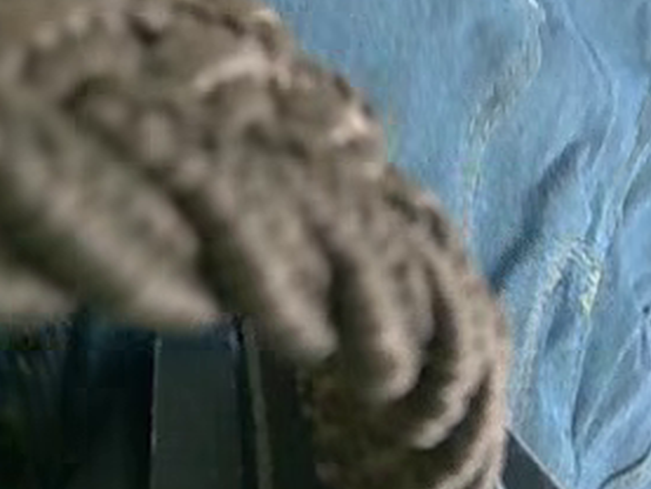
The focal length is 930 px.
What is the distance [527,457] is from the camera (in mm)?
68

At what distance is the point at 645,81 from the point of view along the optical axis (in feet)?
0.937

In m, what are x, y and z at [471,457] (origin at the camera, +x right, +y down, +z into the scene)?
(0.008, 0.012, 0.054)

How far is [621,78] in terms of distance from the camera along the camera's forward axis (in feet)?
0.877

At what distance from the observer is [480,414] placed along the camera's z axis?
0.177 feet

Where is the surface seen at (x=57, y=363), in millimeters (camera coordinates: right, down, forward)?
(-24, 11, 81)

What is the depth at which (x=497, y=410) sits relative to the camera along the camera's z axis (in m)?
0.055

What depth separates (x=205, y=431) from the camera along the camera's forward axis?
66 millimetres

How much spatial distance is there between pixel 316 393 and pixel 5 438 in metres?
0.037

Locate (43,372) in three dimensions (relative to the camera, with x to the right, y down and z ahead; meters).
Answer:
(-0.025, 0.011, 0.080)

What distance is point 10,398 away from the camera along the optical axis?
0.078 meters

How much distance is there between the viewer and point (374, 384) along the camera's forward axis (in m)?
0.051

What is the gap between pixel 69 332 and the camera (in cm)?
8.2
